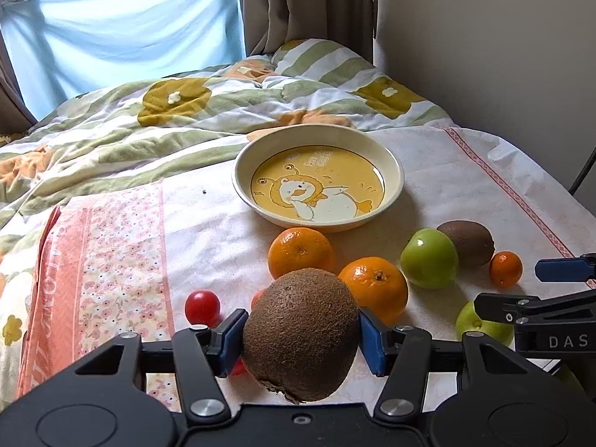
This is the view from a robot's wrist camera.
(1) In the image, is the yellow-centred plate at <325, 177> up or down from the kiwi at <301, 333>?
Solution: up
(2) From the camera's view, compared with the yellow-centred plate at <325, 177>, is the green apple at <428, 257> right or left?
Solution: right
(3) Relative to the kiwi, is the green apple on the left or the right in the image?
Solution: right
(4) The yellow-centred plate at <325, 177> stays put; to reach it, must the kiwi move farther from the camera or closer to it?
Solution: farther
